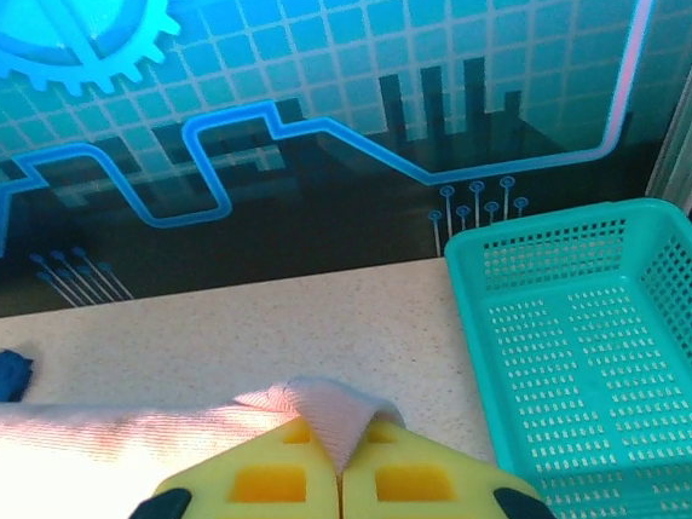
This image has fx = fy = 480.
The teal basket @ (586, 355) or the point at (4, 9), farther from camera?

the teal basket @ (586, 355)

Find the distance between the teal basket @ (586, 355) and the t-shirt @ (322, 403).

around 554mm

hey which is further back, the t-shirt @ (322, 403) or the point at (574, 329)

the point at (574, 329)

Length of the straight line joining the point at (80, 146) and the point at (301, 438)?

around 583mm

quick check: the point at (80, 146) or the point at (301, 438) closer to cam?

the point at (301, 438)

